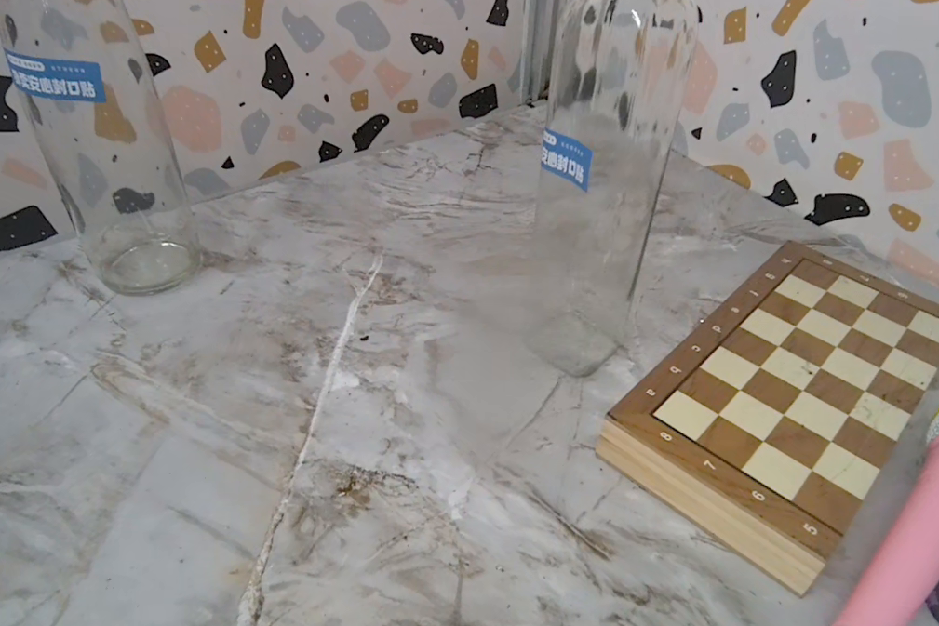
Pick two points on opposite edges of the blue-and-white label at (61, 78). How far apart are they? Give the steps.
True span ≈ 4.9 cm
Edges: (11, 71), (103, 85)
Span in the image = √((103 − 11)² + (85 − 71)²) = 93 px
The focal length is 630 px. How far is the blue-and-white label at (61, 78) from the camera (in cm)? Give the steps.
Distance = focal length × true span / span in the image = 630 × 4.9 / 93 = 33.2 cm
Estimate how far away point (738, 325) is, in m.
0.392
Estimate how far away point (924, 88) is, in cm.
48.0
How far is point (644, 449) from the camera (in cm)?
32.6
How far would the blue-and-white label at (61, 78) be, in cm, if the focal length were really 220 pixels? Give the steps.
Distance = focal length × true span / span in the image = 220 × 4.9 / 93 = 11.6 cm
